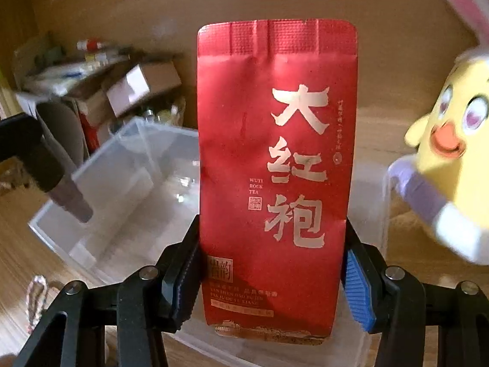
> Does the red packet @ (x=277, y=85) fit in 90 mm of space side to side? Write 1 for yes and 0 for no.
1
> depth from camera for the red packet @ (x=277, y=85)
7.9 cm
